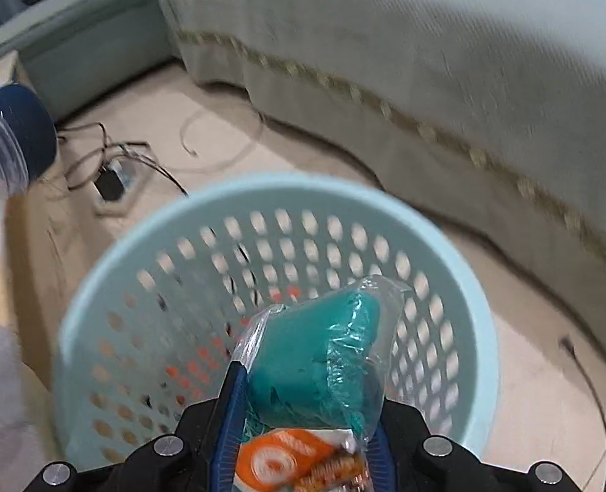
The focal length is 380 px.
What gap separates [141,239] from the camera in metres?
0.259

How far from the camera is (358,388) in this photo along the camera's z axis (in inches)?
3.47

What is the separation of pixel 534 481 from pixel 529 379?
0.522 metres

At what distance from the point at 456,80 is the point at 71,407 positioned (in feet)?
1.721

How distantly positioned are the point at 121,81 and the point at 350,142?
96.1 centimetres

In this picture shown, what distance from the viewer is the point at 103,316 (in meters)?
0.238

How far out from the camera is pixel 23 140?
3.65 inches

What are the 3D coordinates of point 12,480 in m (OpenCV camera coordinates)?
(-0.120, 0.091, 0.097)

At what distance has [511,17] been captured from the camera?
0.336 metres

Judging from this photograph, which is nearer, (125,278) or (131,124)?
(125,278)

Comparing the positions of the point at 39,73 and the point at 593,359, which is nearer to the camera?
the point at 593,359

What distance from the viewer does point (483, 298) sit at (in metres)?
0.200

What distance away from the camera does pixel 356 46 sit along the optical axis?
0.533m

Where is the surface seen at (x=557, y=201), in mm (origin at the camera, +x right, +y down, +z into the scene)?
(330, -67, 414)

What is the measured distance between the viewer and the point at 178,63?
1.272m

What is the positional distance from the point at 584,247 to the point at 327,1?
521 mm

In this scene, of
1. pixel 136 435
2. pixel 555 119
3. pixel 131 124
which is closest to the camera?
pixel 136 435

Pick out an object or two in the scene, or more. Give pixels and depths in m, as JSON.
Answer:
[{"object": "sofa", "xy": [519, 87], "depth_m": 0.368}, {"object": "teal bag", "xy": [322, 358], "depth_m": 0.095}]
